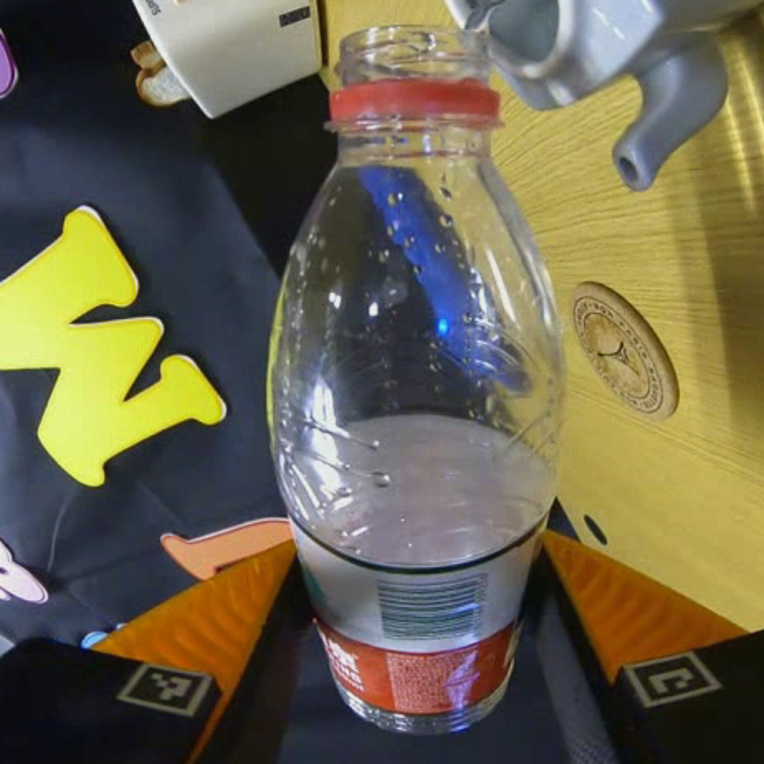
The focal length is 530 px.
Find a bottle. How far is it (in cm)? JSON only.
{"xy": [419, 377], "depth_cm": 8.4}
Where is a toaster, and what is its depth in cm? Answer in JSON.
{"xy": [229, 22], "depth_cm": 33.4}
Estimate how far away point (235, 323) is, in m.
0.628
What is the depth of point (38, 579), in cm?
63.2
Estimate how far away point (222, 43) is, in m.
0.354
